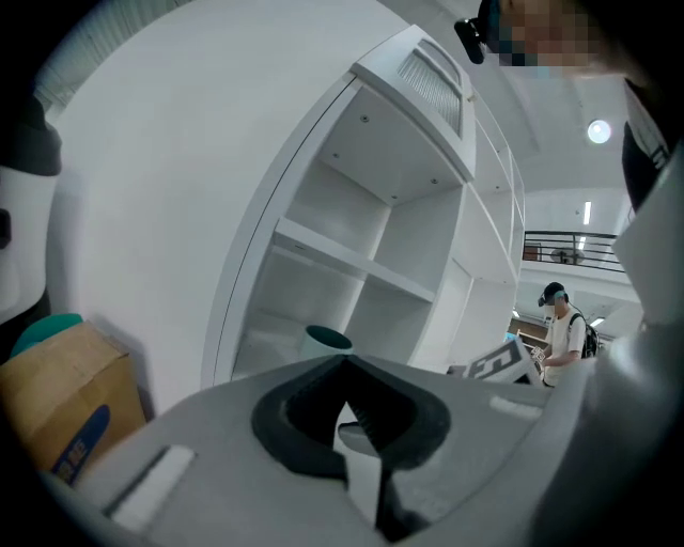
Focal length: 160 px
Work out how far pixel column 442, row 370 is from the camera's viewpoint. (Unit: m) 0.704 metres from the camera.
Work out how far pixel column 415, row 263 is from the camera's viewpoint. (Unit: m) 0.301 metres from the camera.
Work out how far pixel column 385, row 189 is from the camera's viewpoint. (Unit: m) 0.374 metres from the camera.
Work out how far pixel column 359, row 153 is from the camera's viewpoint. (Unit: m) 0.282 metres from the camera.
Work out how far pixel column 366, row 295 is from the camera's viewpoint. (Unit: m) 0.399 metres from the camera.
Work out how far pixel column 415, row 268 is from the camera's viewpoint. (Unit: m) 0.298 metres from the camera.
